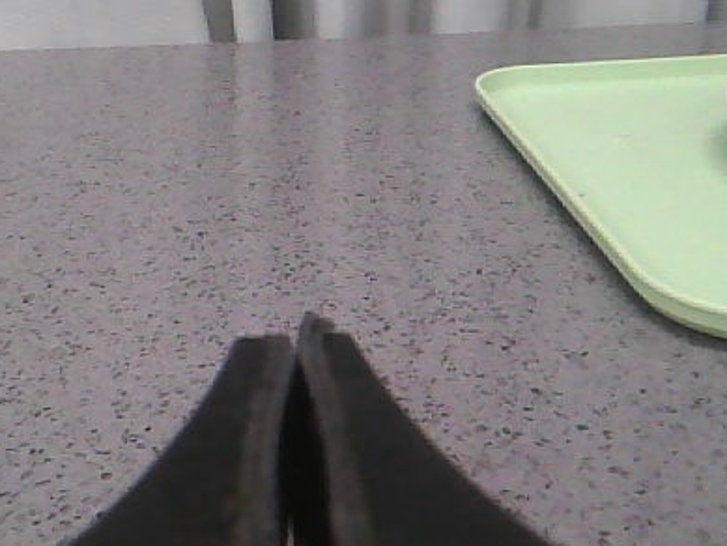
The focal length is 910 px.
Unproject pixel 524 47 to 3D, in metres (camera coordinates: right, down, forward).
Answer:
(0.105, -0.147, 0.598)

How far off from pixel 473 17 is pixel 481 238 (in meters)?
0.331

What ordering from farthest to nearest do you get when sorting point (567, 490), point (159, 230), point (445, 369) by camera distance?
point (159, 230)
point (445, 369)
point (567, 490)

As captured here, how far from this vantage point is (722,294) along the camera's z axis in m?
0.312

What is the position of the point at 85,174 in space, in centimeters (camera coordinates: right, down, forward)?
(-12.7, -4.4, 40.7)

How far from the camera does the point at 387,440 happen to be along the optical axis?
3.56 inches

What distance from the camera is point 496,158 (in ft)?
1.389

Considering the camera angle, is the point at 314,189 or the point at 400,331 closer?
the point at 400,331

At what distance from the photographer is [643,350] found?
28.6 cm

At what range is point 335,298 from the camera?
0.311 metres

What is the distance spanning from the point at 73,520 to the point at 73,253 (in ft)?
0.454

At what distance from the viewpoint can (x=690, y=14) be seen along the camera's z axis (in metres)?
0.656

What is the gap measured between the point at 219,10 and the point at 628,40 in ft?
0.914

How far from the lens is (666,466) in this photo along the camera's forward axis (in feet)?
0.791

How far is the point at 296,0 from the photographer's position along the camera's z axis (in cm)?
63.1

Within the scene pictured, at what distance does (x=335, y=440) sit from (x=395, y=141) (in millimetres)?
362

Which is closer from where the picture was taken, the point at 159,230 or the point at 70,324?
the point at 70,324

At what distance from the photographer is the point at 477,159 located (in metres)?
0.421

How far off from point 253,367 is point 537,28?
1.983 feet

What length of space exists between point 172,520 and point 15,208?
33.0cm

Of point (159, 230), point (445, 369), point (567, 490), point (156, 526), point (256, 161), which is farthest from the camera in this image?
point (256, 161)

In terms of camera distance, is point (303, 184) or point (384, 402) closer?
point (384, 402)

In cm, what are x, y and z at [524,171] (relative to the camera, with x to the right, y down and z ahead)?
(7.1, -4.5, 41.0)
